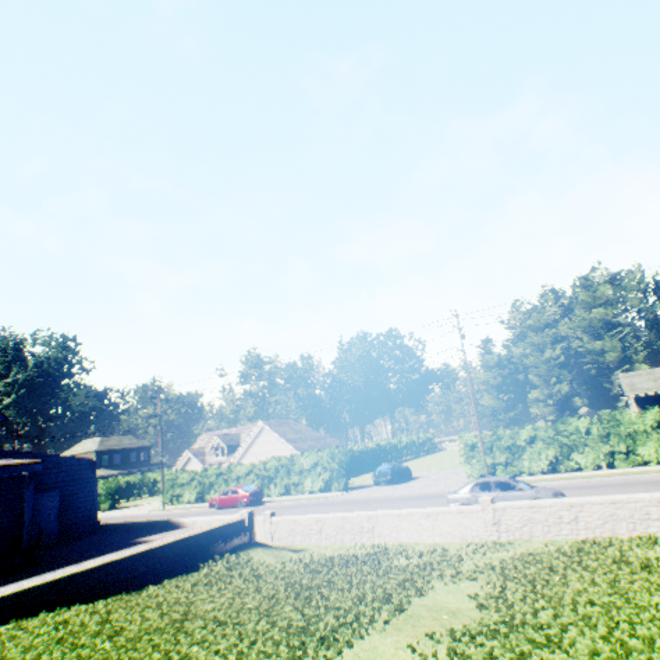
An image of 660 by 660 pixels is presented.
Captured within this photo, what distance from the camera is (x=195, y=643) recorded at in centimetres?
737

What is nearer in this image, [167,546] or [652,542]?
[652,542]

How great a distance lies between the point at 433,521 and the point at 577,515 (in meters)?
4.96

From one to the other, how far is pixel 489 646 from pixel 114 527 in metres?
21.0

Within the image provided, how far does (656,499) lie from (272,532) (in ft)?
49.3

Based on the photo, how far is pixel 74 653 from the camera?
7777mm

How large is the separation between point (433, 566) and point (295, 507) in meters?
20.6

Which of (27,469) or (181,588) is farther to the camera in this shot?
(27,469)

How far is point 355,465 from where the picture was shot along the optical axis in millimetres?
53088

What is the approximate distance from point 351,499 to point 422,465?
21494mm

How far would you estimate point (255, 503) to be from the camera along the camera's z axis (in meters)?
37.1

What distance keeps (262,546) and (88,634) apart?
9.37 meters

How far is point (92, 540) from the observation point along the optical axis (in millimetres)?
19623

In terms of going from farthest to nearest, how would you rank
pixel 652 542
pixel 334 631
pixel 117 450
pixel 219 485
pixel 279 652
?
pixel 117 450, pixel 219 485, pixel 652 542, pixel 334 631, pixel 279 652

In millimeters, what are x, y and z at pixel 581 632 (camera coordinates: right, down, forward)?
(3629, 4377, 6073)

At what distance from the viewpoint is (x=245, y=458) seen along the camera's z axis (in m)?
55.2

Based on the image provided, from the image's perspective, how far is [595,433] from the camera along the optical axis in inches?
1051

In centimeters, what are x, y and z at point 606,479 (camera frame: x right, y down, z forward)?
(1555, 848, 2368)

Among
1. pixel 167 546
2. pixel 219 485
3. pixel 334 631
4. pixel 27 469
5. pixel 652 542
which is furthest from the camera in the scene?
pixel 219 485

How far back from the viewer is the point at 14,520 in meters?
20.3

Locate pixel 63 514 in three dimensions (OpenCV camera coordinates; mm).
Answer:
(-12438, 8800, 21958)

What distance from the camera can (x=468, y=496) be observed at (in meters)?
18.7
